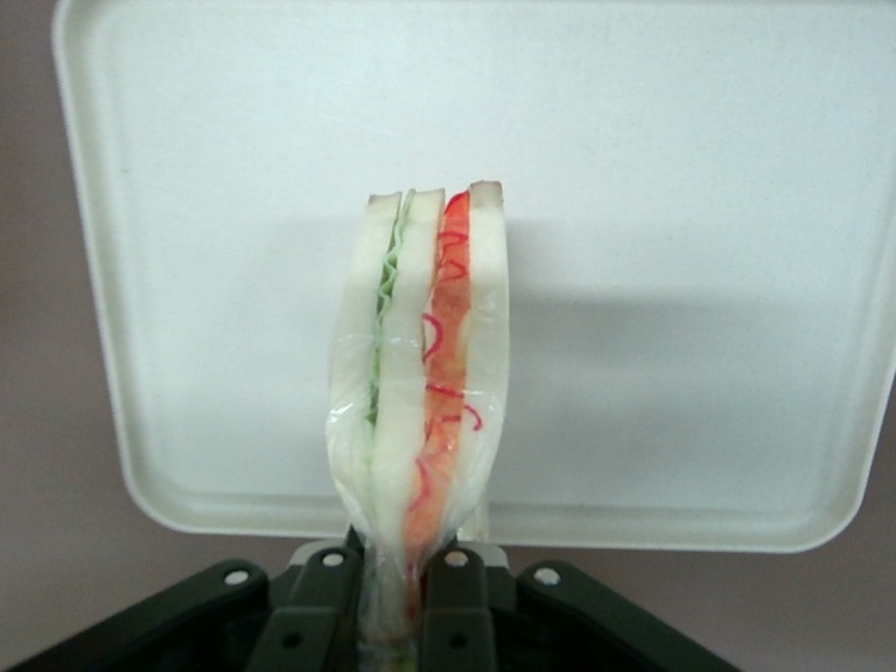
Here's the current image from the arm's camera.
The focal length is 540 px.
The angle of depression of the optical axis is 75 deg.
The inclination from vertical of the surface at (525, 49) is 90 deg.
